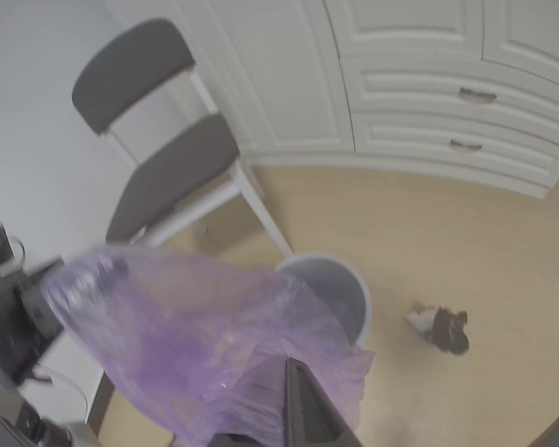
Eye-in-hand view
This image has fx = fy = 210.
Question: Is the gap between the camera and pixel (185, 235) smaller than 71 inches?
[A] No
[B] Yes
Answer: B

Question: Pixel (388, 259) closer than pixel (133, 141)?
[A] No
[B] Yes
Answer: B

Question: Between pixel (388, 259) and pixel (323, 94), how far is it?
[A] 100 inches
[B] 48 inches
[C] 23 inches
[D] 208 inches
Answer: C

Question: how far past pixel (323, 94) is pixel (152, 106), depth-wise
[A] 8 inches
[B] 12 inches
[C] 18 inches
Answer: B

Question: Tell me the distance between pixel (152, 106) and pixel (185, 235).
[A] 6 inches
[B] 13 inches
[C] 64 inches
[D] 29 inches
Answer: D

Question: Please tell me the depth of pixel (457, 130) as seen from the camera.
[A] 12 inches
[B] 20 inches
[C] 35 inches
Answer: B

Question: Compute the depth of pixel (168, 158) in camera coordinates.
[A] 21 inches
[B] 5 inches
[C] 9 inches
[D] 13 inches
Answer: A

